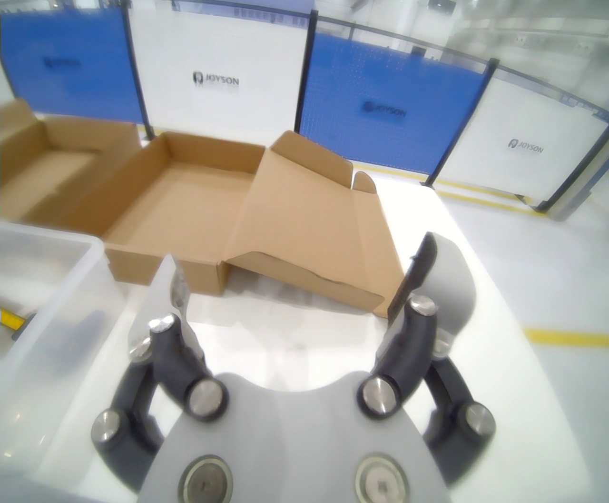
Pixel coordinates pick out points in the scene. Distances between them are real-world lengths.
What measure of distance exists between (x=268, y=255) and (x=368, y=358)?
0.173 metres

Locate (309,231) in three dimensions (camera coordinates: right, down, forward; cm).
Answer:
(1.7, -1.7, 34.6)

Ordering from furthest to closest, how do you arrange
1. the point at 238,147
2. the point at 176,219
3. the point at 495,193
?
the point at 495,193 > the point at 238,147 > the point at 176,219

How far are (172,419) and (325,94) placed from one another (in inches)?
90.09

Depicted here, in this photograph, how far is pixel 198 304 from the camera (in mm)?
284

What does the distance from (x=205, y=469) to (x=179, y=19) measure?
254.1cm

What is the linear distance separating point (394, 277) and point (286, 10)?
217.5 cm

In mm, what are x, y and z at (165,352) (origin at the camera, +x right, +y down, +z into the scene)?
(-41, 34, 69)

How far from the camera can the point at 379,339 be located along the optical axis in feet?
0.937

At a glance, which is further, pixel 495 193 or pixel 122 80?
pixel 495 193

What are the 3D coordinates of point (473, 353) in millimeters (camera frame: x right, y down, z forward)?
(234, 146, 288)

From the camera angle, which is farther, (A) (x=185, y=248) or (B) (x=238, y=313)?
(A) (x=185, y=248)

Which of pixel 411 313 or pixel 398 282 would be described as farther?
pixel 398 282

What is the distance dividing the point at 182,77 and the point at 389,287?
243.7 centimetres

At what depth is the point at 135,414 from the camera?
0.067 m

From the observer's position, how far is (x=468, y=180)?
8.106ft

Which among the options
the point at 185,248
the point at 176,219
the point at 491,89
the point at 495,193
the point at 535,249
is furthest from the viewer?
the point at 495,193

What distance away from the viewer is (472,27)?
1.594 meters

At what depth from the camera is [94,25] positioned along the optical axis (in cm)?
163.2

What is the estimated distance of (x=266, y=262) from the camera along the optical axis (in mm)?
239

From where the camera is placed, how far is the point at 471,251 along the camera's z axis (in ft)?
1.435

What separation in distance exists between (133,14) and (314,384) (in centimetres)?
271.7

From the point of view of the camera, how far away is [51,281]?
0.893 ft
